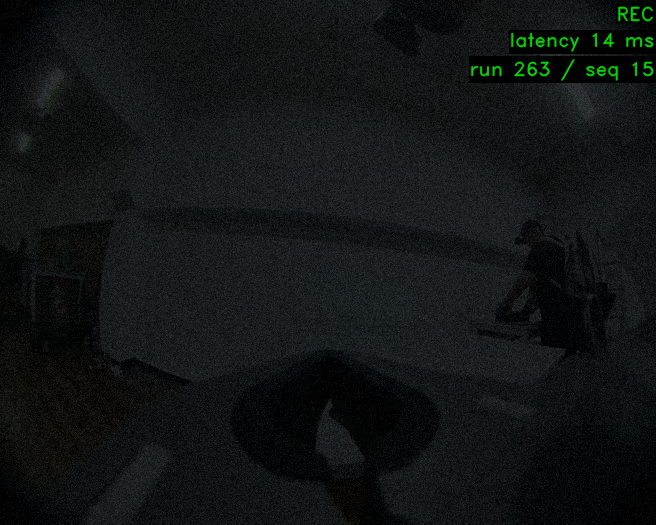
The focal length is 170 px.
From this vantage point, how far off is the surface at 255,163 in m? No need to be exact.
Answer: 1.10
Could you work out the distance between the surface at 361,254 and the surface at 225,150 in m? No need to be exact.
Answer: 1.36
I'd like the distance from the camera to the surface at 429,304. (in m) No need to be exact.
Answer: 1.19
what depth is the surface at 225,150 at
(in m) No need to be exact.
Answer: 1.10
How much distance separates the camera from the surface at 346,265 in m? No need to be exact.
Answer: 1.16
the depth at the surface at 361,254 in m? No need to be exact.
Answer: 1.19
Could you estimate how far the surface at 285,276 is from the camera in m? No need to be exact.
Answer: 1.11
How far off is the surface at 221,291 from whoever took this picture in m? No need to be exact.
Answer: 1.06
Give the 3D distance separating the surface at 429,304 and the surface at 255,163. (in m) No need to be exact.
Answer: 1.69
